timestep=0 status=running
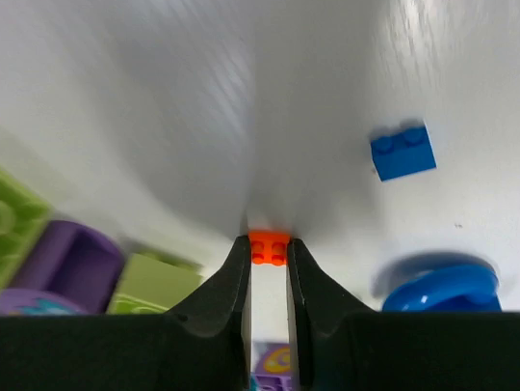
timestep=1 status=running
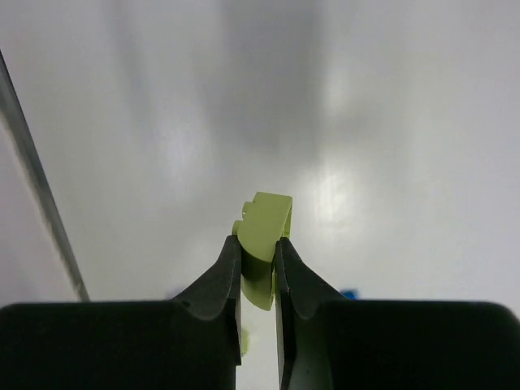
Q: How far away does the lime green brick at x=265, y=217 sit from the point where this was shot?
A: around 14.9cm
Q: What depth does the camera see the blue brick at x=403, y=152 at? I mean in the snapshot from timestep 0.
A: around 10.2cm
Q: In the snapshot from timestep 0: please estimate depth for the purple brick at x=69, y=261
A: around 15.0cm
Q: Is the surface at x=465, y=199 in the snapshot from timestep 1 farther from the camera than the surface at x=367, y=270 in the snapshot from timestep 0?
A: yep
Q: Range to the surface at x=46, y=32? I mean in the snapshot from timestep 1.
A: around 23.3cm
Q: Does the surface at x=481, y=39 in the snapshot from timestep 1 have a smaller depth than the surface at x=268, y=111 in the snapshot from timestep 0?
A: nope
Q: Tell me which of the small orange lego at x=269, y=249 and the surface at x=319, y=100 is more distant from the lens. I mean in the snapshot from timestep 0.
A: the small orange lego at x=269, y=249
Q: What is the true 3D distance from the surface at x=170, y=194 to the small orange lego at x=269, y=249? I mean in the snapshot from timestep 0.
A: around 4.2cm
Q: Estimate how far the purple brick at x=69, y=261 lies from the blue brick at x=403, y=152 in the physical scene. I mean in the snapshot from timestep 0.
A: around 12.8cm
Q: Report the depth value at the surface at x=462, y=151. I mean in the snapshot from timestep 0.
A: around 10.6cm
